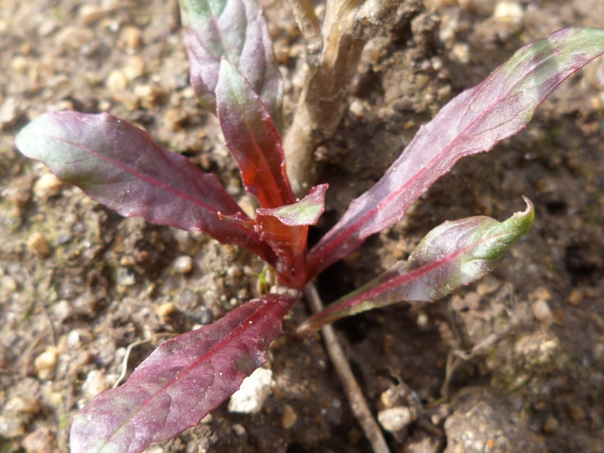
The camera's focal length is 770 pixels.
Do you know how wide the reddish-purple leaf at pixel [137, 175] is? Roughly is fine.

1 cm

Tell me the distance from the camera to the reddish-purple leaf at pixel [137, 175]. Roughly is fine.

11 cm

What distance separates the reddish-purple leaf at pixel [137, 175] from the small pebble at pixel [251, 392]? Roughly is fine.

4 cm

